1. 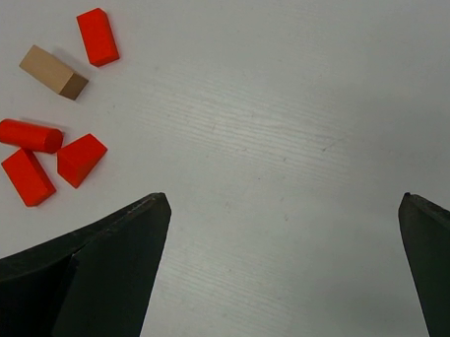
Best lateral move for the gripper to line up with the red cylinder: left.
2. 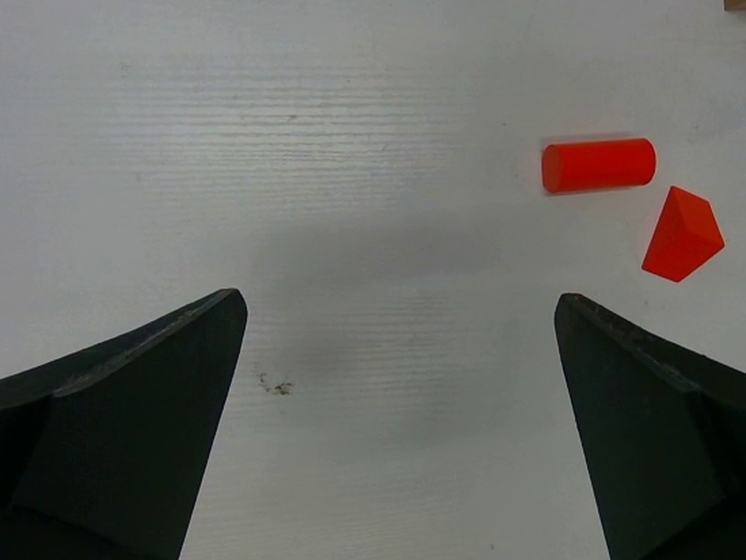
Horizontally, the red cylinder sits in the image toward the right.
